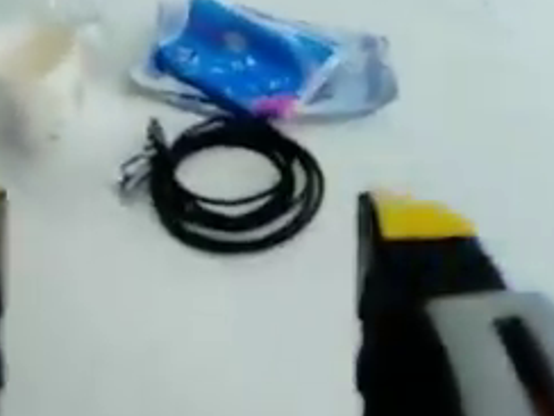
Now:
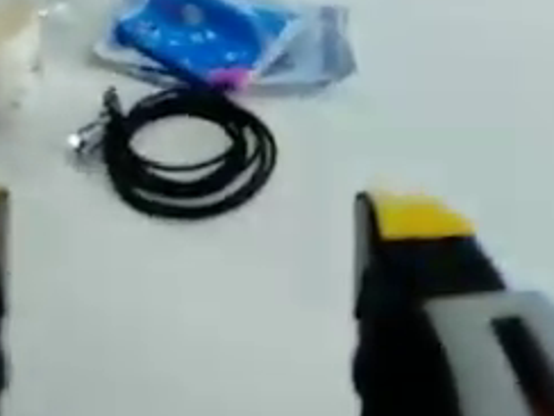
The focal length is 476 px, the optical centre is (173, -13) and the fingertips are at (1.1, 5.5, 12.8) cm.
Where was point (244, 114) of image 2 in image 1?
[290, 144]
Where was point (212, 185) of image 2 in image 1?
[260, 219]
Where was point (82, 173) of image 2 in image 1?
[127, 207]
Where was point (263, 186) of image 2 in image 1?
[311, 219]
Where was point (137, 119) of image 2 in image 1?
[181, 150]
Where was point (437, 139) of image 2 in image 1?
[474, 167]
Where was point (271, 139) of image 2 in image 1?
[318, 171]
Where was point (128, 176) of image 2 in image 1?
[174, 209]
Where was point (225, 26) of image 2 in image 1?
[267, 53]
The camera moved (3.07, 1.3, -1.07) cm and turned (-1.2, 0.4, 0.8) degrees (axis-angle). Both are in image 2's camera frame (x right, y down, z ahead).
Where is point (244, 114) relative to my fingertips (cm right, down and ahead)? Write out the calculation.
Match in image 1: (290, 144)
Lens distortion: too large to triangulate
Depth ≈ 32.5 cm
Right of the camera ≈ 4.9 cm
Down from the camera ≈ 9.0 cm
From the fingertips = (right, down, depth) - fingertips = (4.9, 9.0, 32.5) - (1.1, 5.5, 12.8) = (3.8, 3.5, 19.7) cm
If I closed now, would that point be between the fingertips? no
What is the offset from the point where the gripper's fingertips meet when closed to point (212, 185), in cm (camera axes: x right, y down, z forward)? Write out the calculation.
Match in image 1: (260, 219)
Lens distortion: too large to triangulate
Depth ≈ 27.3 cm
Right of the camera ≈ 2.3 cm
Down from the camera ≈ 12.1 cm
From the fingertips = (right, down, depth) - fingertips = (2.3, 12.1, 27.3) - (1.1, 5.5, 12.8) = (1.2, 6.6, 14.5) cm
If I closed now, would that point be between the fingertips? no
